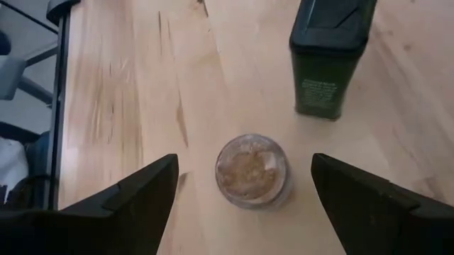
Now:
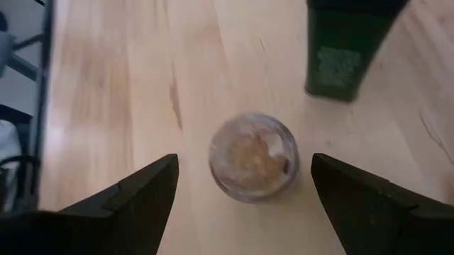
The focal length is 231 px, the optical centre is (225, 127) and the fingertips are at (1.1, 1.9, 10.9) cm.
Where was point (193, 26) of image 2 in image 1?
[195, 54]
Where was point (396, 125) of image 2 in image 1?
[373, 139]
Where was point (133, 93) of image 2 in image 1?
[143, 116]
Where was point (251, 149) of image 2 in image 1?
[250, 164]
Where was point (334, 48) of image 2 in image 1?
[315, 80]
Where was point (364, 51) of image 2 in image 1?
[339, 82]
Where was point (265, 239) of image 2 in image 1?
[266, 242]
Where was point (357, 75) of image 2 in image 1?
[336, 99]
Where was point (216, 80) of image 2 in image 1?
[217, 102]
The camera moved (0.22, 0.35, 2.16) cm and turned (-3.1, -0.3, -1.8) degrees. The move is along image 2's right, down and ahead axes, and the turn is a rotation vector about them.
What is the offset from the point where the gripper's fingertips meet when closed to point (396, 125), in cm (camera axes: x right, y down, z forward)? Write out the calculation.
Same point in image 1: (373, 139)
Lens distortion: small
Corrected for the turn = (373, 139) rotated by (3.1, 0.3, 1.8) degrees = (374, 131)
Parallax in x = 374 - 396 = -22 px
Pixels from centre = 374 - 225 = 149 px
Depth = (focal length × move right - pixels from centre × move ahead) / parallax = (231 × 0.22 - 149 × 2.16) / (-22) = (50.82 - 321.84) / (-22) = -271.02 / (-22) = 12.3 cm
Right of the camera = (x - centre x) × depth / focal length = (396 - 225) × 12.3 / 231 = 9.1 cm
Down from the camera = (y - centre y) × depth / focal length = (125 - 127) × 12.3 / 231 = -0.1 cm
From the fingertips = (right, down, depth) - fingertips = (9.1, -0.1, 12.3) - (1.1, 1.9, 10.9) = (8.0, -2.0, 1.4) cm
If I closed now, would that point be between the fingertips? no
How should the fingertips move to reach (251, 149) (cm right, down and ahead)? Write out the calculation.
Same point in image 1: (250, 164)
Lens distortion: small
Corrected for the turn = (250, 164) rotated by (3.1, 0.3, 1.8) degrees = (250, 152)
Parallax in y = 152 - 149 = 3 px, too small to triangulate
Depth ≈ 10.5 cm
Right of the camera = (x - centre x) × depth / focal length = (251 - 225) × 10.5 / 231 = 1.2 cm
Down from the camera = (y - centre y) × depth / focal length = (149 - 127) × 10.5 / 231 = 1.0 cm
From the fingertips = (right, down, depth) - fingertips = (1.2, 1.0, 10.5) - (1.1, 1.9, 10.9) = (0.1, -0.9, -0.4) cm
If I closed now, would that point be between the fingertips? yes
